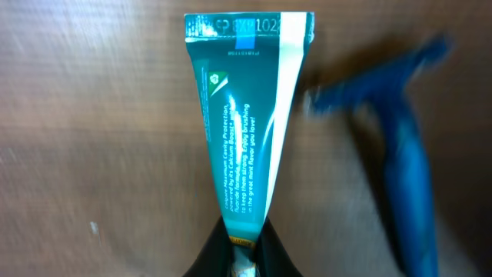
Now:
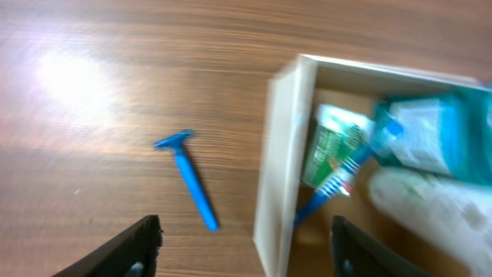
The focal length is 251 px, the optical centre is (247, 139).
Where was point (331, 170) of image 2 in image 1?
out of view
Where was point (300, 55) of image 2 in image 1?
out of view
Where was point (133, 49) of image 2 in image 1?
out of view
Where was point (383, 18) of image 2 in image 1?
out of view
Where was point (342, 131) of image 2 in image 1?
out of view
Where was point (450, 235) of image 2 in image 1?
out of view
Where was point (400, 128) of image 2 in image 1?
out of view
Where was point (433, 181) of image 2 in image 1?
out of view
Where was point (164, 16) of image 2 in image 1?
out of view
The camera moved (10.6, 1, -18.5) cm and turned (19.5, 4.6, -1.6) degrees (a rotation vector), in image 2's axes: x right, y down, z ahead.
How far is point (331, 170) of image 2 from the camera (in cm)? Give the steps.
Same point in image 1: out of view, so can't triangulate
Depth by eye ≈ 26.7 cm
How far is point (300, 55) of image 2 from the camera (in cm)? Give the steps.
Same point in image 1: out of view, so can't triangulate
Depth by eye ≈ 28.4 cm
